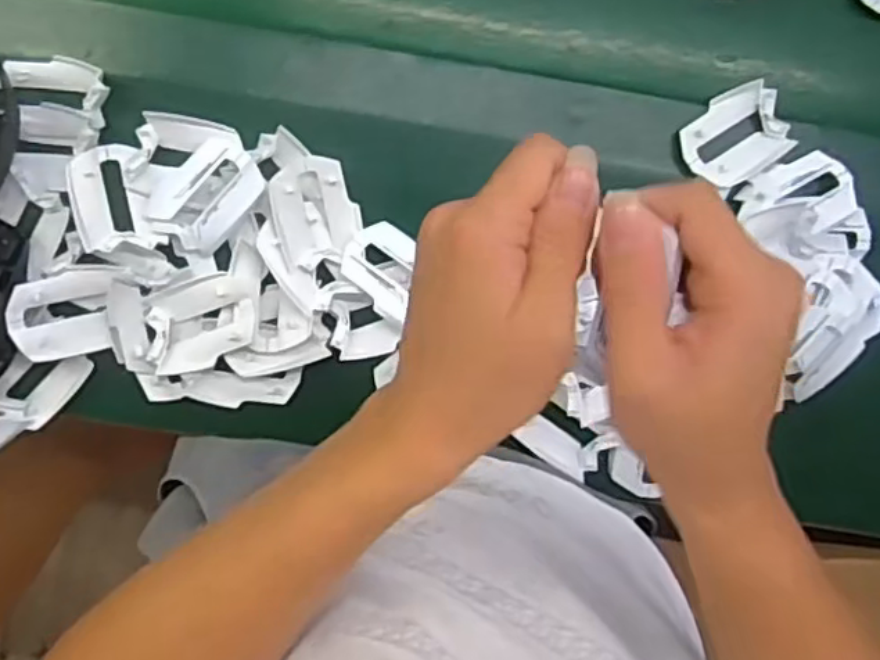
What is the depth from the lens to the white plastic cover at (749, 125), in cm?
60.6
